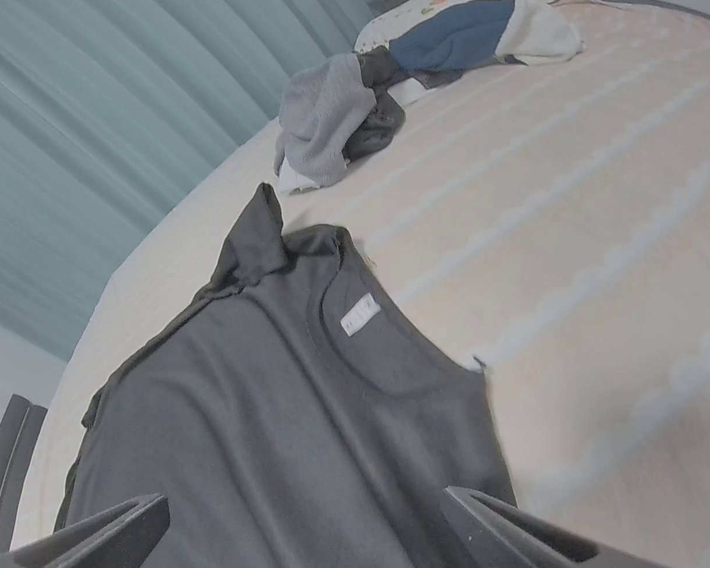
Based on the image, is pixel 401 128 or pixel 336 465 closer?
pixel 336 465

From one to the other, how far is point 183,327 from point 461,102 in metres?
0.493

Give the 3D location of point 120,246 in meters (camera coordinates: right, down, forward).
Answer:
(-1.332, -0.280, 1.431)

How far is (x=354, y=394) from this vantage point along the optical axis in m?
0.180

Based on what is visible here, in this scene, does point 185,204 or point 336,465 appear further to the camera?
point 185,204

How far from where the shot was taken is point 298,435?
17.8 cm

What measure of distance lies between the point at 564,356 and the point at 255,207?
0.304 m

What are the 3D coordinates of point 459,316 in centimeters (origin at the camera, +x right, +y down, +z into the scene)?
(6.6, 1.9, 18.9)

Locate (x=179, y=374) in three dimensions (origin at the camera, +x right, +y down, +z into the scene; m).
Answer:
(-0.202, 0.100, 0.298)

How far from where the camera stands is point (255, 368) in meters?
0.240

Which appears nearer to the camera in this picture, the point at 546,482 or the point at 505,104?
the point at 546,482

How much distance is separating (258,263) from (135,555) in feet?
0.940

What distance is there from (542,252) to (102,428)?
57.8 cm

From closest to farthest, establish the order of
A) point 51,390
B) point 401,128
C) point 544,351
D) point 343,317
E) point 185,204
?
point 544,351
point 343,317
point 401,128
point 185,204
point 51,390

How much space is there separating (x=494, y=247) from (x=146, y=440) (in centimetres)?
38.6

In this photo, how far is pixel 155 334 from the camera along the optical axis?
0.410 m

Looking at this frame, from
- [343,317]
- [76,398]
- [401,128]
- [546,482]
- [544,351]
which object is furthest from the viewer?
[76,398]

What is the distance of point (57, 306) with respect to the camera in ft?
4.747

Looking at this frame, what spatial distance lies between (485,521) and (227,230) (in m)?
0.550

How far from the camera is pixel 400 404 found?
16.2cm

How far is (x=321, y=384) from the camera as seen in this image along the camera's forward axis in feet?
0.644

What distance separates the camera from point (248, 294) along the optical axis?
0.319 meters

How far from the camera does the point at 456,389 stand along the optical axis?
152mm
